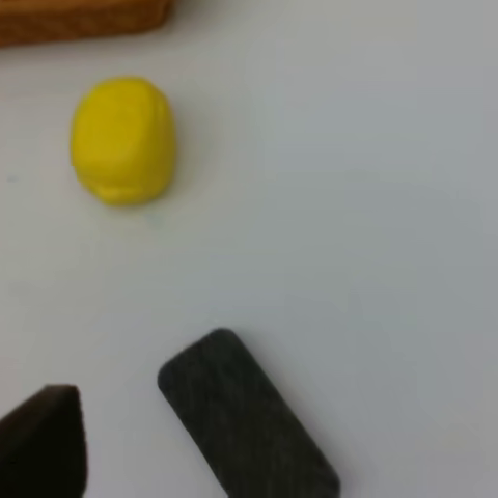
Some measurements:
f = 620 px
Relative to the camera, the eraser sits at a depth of 32.0 centimetres.
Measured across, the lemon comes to 6.0 centimetres.
